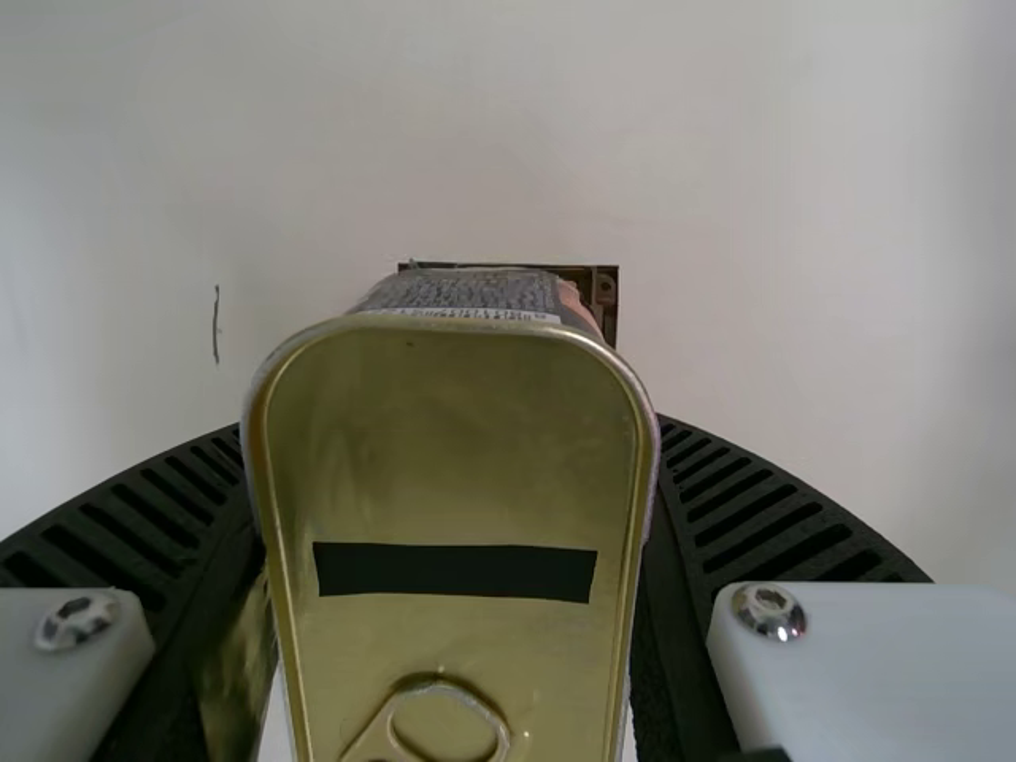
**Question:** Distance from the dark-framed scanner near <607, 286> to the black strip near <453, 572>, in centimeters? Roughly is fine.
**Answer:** ~9 centimeters

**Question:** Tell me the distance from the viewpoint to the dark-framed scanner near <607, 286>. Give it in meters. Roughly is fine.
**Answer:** ~0.16 meters

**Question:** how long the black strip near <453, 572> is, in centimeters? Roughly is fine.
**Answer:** ~4 centimeters

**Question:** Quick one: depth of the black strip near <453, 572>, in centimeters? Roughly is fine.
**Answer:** ~10 centimeters

